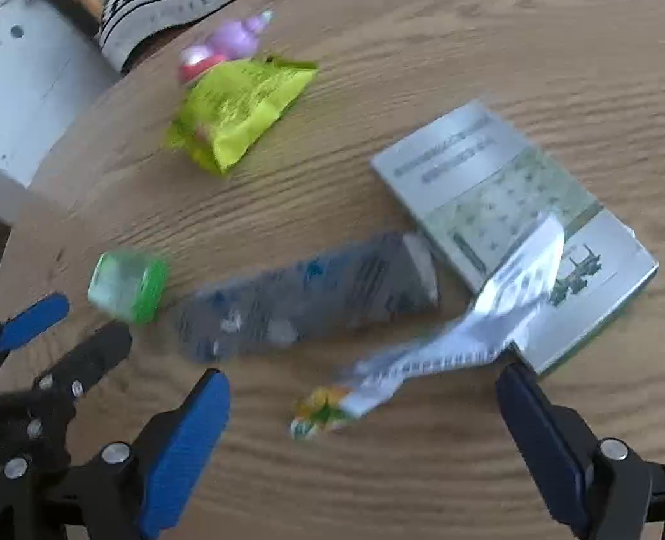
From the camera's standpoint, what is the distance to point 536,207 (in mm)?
118

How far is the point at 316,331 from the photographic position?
15.2cm

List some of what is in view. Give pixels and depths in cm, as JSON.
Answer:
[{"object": "white paper wrapper", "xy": [465, 338], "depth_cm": 10.8}, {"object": "yellow-green snack bag", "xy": [236, 112], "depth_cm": 20.2}, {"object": "grey-green booklet", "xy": [510, 210], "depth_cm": 12.1}, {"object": "grey plastic wrapper", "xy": [306, 303], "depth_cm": 15.1}]

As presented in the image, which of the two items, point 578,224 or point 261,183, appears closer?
point 578,224

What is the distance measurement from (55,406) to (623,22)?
330mm

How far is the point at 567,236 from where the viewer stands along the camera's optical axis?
4.34 inches

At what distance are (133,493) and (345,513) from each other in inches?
3.41

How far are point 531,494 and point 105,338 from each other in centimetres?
18.1

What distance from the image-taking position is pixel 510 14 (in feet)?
0.585

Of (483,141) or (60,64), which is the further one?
(60,64)

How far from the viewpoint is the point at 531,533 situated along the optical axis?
0.093 m

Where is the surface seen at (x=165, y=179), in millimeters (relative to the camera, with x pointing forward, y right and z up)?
(261, -123, 65)

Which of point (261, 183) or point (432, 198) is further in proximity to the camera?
point (261, 183)

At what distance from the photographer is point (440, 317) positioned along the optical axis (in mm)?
137

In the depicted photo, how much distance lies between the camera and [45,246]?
354mm

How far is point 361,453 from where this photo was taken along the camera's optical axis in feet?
0.427

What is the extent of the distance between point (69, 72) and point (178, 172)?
4.827 feet

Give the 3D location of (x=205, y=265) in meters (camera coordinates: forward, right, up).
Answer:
(0.205, -0.070, 0.002)
